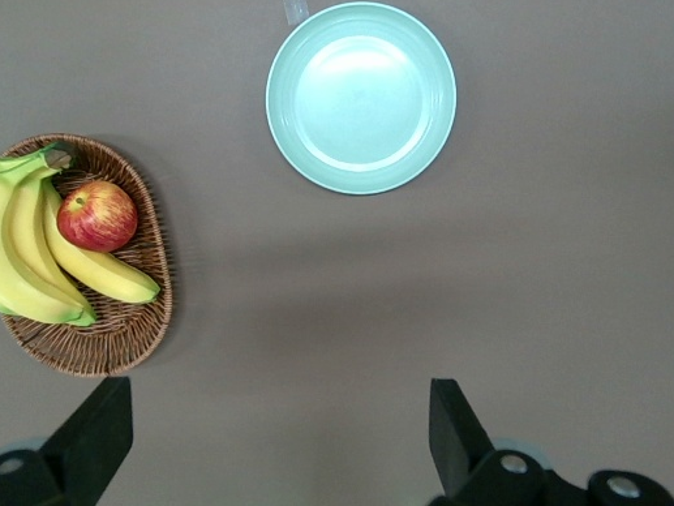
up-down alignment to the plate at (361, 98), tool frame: 136mm up
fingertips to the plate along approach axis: 395mm
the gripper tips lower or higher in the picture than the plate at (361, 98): lower
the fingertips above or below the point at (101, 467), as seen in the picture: above
